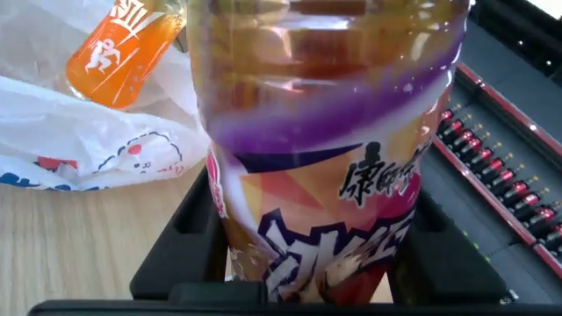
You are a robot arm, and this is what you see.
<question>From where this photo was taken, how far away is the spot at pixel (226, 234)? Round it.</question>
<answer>~0.09 metres.</answer>
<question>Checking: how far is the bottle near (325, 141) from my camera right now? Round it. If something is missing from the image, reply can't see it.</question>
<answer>~0.06 metres.</answer>
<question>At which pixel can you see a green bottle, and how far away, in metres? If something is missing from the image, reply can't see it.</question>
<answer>can't see it</answer>
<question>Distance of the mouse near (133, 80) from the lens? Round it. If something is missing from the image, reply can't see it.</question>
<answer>can't see it</answer>
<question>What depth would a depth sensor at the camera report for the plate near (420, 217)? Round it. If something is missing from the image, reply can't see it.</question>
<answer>can't see it</answer>
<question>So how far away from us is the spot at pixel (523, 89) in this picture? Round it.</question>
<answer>~1.94 metres.</answer>
